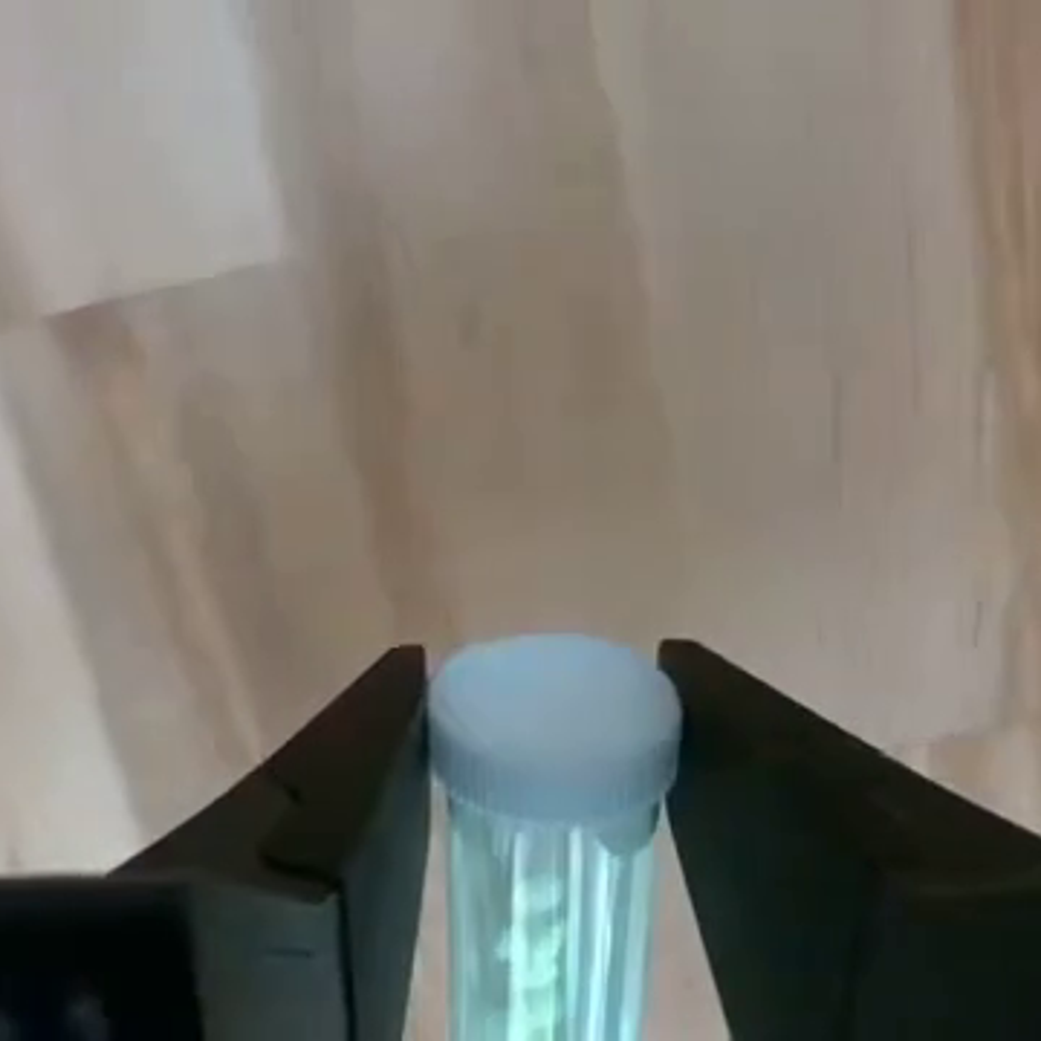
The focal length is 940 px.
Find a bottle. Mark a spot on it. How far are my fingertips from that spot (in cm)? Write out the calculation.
Where the fingertips would meet: pixel (554, 679), depth ~ 10.9 cm
Bottle: pixel (550, 707), depth ~ 9.2 cm
Ahead = object depth - fingertip depth = 9.2 - 10.9 = -1.7 cm
Right of the fingertips ~ -0.2 cm
Down from the fingertips ~ 0.0 cm
Distance = sqrt(ahead**2 + right**2 + down**2) = sqrt((-1.7)**2 + (-0.2)**2 + 0.0**2) = 1.7 cm
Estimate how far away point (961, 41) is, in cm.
11.8
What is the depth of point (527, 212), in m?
0.121
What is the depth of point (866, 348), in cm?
12.5
